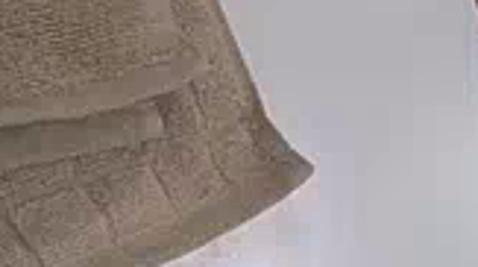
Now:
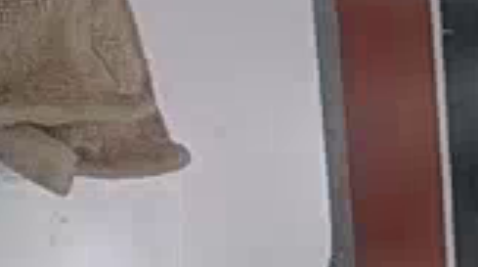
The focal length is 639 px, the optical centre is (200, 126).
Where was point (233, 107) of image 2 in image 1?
[446, 208]
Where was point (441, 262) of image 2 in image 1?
out of view
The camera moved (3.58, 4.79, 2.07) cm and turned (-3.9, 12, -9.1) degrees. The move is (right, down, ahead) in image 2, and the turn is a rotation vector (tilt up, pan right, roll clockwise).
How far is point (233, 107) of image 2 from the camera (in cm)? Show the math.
Match in image 1: (446, 208)
Lens distortion: small
Corrected for the turn = (446, 208) rotated by (3.9, -12, 9.1) degrees = (290, 186)
Shift in y = 186 - 107 = 79 px
Pixels from centre = 186 - 126 = 60 px
Depth = (focal length * move down - pixels from centre * move ahead) / shift = (639 * 4.79 - 60 * 2.07) / 79 = (3060.81 - 124.2) / 79 = 2936.61 / 79 = 37.2 cm
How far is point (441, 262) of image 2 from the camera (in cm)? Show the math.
Match in image 1: out of view, so can't triangulate
Depth ~ 279.7 cm
